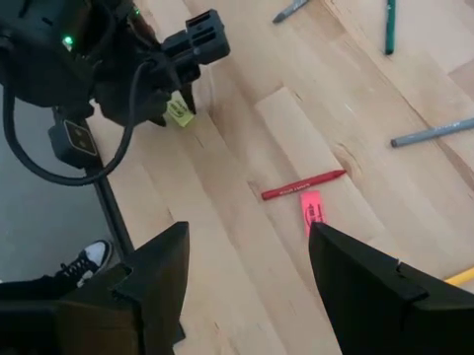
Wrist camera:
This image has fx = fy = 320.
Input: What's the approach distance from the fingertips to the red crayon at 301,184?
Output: 21.0 centimeters
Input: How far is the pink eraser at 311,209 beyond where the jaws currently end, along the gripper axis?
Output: 19.1 centimeters
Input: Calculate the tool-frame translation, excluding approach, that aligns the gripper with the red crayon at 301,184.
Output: Right: 7.0 centimeters and down: 6.5 centimeters
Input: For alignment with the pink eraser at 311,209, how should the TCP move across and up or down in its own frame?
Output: Right: 7.8 centimeters and down: 8.4 centimeters
